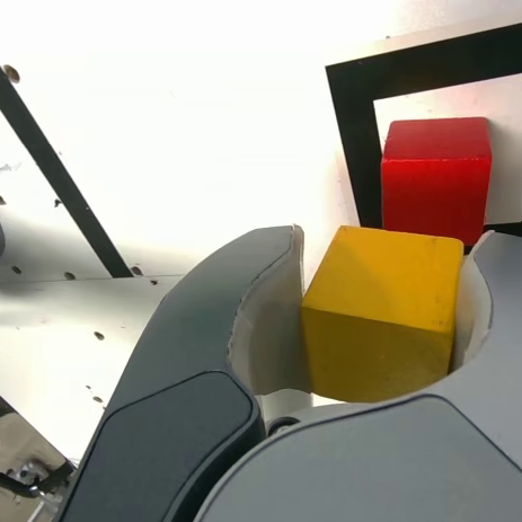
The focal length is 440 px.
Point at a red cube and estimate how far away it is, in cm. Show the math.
Pixel: (435, 178)
Edge pixels: (381, 181), (489, 181)
Span in the image = 489 - 381 = 108 px
Real span ≈ 4.0 cm
Distance from the camera = focal length · real span / span in the image = 440 · 4.0 / 108 = 16.3 cm
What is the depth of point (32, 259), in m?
0.332
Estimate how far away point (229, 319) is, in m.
0.084
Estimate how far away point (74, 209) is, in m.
0.285
